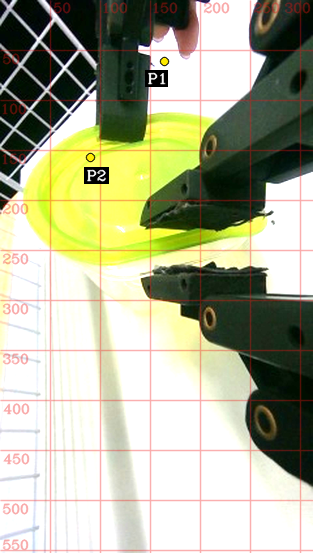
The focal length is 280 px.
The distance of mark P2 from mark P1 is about 26.5 cm.
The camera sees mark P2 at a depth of 14.9 cm.
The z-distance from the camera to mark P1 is 32.8 cm.
